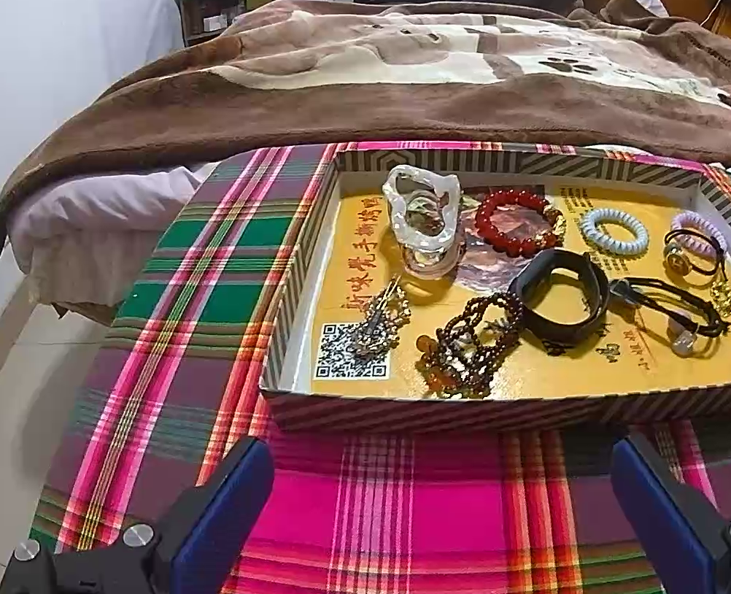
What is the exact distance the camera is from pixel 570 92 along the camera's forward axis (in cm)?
68.9

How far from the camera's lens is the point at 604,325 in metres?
0.232

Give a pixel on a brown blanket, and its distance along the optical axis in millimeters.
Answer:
(420, 95), 656 millimeters

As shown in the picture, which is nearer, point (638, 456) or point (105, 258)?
point (638, 456)

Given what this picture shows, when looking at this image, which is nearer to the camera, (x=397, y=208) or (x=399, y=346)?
(x=399, y=346)

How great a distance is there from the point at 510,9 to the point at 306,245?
1.730 meters

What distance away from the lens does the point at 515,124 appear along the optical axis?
56.1 centimetres

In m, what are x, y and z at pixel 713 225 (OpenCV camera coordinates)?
(0.291, -0.066, 0.293)

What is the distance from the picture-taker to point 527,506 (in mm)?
168

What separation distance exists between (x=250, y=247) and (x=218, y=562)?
0.264 meters

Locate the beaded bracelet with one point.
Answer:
(470, 340)

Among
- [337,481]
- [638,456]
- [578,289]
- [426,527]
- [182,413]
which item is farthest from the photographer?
[578,289]

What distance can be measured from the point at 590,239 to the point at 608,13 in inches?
72.31

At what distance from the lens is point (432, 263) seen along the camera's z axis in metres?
0.263

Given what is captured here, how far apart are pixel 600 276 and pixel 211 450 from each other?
0.235 meters

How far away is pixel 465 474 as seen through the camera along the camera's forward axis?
0.184m

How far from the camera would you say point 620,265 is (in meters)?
0.268

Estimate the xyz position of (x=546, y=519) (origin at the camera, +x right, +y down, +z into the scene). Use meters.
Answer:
(0.074, 0.095, 0.162)

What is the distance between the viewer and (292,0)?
1.453 metres
